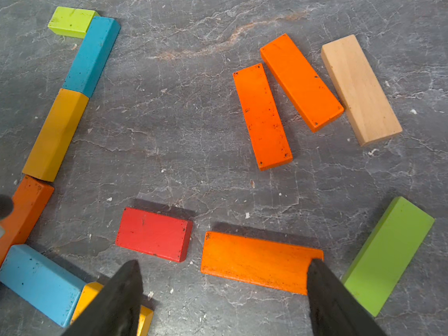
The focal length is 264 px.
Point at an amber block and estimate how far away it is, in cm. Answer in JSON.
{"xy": [55, 135], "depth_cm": 27.5}
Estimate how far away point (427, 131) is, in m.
0.213
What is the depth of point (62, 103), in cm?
28.5
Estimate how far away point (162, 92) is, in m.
0.279
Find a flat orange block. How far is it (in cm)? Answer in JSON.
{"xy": [258, 267], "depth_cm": 19.7}
